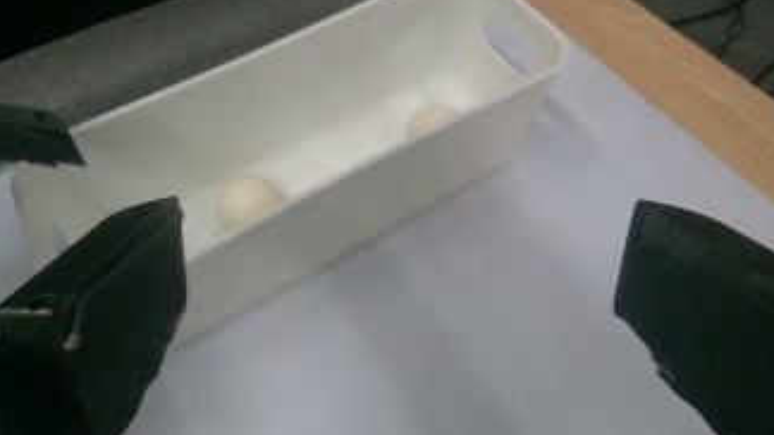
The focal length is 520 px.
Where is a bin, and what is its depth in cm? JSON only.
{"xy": [345, 115], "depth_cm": 35.8}
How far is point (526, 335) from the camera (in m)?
0.290
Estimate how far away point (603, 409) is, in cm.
26.9
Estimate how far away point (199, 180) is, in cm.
32.8
